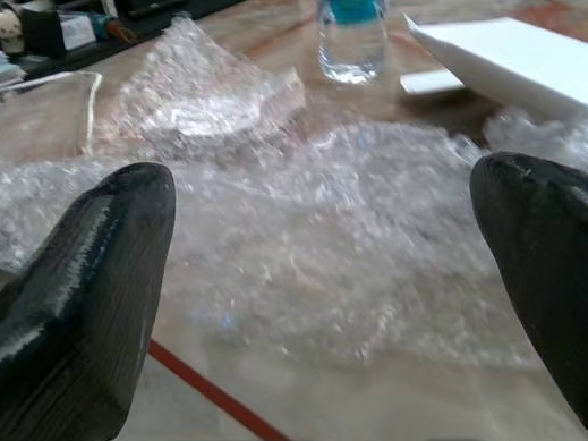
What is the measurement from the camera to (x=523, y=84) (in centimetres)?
16.2

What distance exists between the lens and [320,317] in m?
0.161

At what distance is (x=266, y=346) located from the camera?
0.521 ft

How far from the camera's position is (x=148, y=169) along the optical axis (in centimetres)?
8.9

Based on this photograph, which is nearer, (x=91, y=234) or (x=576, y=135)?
(x=91, y=234)

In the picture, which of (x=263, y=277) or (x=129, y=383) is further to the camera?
(x=263, y=277)

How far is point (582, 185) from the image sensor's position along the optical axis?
0.073 meters

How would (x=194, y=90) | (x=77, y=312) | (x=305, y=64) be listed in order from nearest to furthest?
(x=77, y=312) < (x=194, y=90) < (x=305, y=64)

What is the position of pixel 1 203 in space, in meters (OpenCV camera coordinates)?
(-0.103, -0.006, 0.156)

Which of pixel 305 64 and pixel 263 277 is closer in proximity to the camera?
pixel 263 277

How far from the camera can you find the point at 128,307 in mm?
69

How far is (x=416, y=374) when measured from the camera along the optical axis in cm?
14.5

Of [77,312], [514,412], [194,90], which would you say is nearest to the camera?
[77,312]

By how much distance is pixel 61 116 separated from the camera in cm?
35.1

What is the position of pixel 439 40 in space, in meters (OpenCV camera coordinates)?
(0.061, -0.076, 0.193)

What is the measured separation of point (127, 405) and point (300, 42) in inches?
17.23

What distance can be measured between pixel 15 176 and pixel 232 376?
107mm

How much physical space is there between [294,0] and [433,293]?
570 millimetres

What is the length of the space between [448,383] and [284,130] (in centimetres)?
14.2

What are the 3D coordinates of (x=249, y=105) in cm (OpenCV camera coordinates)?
(-2.2, -5.8, 23.0)

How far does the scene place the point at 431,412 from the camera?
0.449 ft

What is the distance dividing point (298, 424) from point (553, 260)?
0.094 m

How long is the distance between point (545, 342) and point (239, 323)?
10.8 cm
